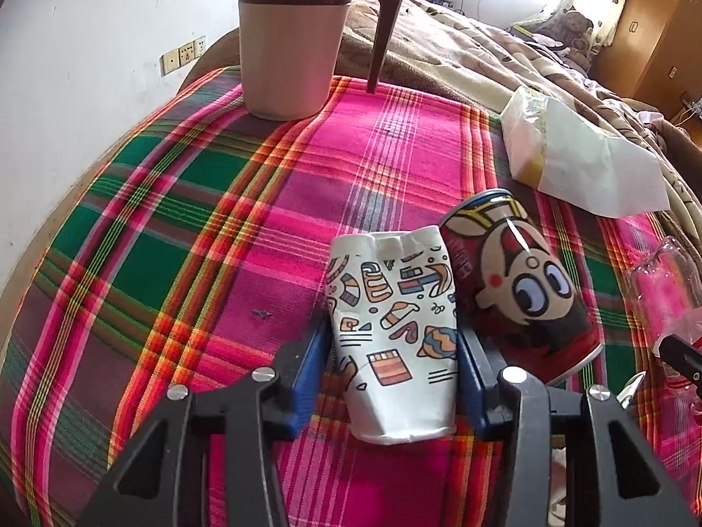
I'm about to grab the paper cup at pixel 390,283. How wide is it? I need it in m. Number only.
0.043
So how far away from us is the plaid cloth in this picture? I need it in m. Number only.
0.125
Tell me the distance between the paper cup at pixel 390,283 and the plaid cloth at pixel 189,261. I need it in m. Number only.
0.099
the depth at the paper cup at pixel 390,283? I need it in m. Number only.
0.113
